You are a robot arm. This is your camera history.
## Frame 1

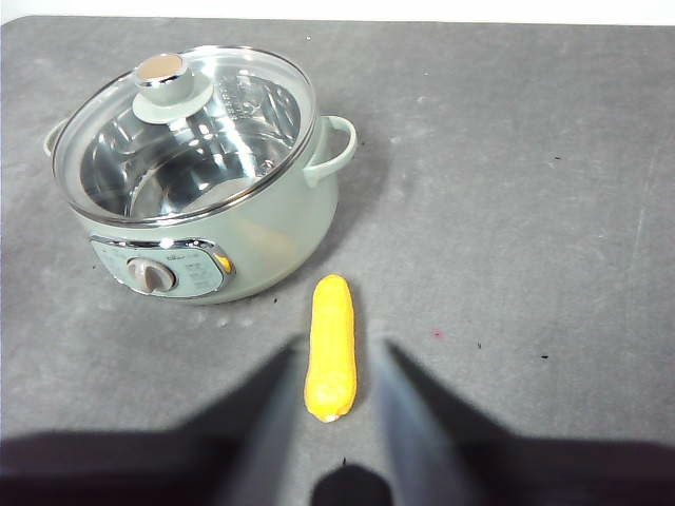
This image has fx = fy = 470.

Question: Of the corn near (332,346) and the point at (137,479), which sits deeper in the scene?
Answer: I'd go with the corn near (332,346).

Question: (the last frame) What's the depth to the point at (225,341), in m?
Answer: Roughly 0.45 m.

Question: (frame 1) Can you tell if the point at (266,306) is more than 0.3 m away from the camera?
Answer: Yes.

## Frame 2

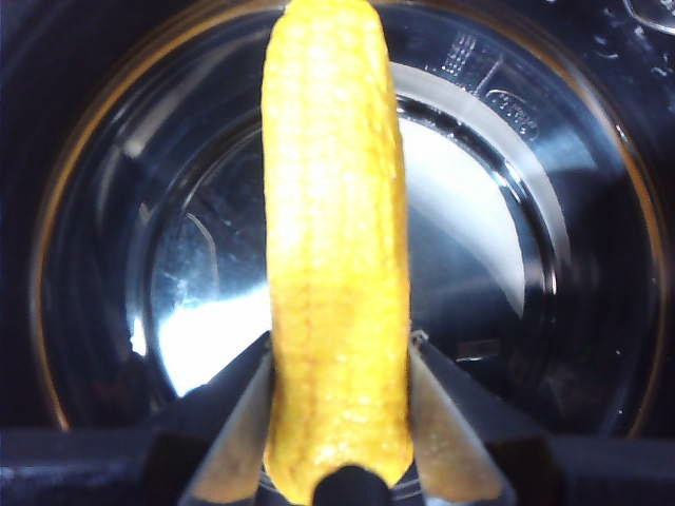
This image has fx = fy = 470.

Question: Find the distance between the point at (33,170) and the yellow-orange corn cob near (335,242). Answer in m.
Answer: My estimate is 0.09 m.

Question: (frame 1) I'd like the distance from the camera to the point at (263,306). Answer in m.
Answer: It's 0.47 m away.

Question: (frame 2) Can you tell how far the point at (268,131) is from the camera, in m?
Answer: Around 0.11 m.

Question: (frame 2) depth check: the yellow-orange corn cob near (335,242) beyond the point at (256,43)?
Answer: No.

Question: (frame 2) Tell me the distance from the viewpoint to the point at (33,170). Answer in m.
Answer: I'd say 0.13 m.

